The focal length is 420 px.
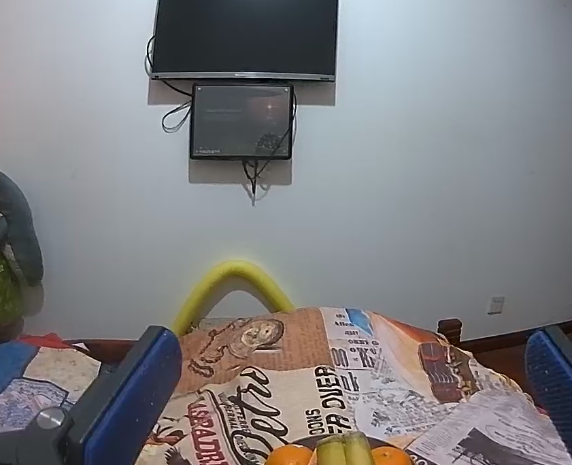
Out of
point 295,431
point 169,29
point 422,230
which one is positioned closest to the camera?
point 295,431

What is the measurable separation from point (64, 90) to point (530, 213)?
223.8cm

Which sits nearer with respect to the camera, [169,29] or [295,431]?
[295,431]

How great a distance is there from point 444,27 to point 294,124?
2.686 feet

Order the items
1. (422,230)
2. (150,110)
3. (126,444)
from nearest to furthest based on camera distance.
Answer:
(126,444) → (150,110) → (422,230)

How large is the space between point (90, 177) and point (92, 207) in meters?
0.119

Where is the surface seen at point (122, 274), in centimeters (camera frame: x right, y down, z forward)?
(-69.6, 17.9, 166.8)

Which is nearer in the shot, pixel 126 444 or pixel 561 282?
pixel 126 444

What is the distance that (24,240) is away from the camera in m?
1.491

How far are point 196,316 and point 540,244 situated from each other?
5.582 feet

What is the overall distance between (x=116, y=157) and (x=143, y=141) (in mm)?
133

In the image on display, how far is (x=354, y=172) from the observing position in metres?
1.695

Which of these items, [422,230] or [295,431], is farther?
[422,230]

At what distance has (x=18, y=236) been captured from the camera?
4.821 feet

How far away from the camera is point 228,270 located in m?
1.672

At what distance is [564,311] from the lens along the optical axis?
77.57 inches

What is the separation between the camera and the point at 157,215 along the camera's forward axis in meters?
1.647

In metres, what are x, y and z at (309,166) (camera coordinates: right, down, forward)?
(0.091, -0.267, 1.674)

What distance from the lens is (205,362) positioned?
833 millimetres

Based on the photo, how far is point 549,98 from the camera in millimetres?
1723

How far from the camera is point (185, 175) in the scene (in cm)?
163.3

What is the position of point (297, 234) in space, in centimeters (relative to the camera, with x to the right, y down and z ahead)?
(4.7, 0.7, 171.8)

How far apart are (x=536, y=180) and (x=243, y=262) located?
1455mm
